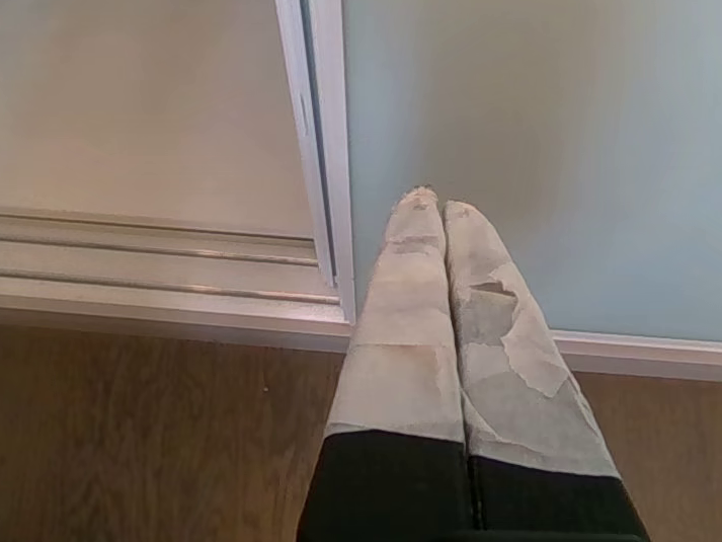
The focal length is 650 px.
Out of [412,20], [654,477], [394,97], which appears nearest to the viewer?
[412,20]

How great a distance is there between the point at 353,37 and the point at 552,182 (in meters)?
0.174

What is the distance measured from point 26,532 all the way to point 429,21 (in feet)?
2.102

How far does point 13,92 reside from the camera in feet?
2.585

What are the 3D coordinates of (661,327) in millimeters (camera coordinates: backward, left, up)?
(-625, -292, -55)

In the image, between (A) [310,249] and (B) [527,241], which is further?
(A) [310,249]

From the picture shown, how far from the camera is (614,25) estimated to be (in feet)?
0.955

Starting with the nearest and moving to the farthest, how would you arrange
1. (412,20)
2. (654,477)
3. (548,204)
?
1. (412,20)
2. (548,204)
3. (654,477)

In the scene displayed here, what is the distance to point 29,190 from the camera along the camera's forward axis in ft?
2.415

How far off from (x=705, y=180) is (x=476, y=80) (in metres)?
0.173

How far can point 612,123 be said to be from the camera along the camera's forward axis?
0.355 m

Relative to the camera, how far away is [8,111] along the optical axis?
2.550ft

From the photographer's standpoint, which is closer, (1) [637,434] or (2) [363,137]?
(2) [363,137]

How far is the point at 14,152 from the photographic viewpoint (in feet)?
2.480

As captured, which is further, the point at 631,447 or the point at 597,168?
the point at 631,447

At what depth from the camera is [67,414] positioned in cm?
71.2

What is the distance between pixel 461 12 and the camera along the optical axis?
11.48 inches

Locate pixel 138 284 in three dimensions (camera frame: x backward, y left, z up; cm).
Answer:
(-69.7, 23.5, -1.3)

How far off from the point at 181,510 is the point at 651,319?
502 millimetres

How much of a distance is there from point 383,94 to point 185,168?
0.454 meters

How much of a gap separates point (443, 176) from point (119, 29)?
1.964 ft

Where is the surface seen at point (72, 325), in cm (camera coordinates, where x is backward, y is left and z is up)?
(-73.8, 32.2, -6.1)

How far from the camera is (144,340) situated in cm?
74.3
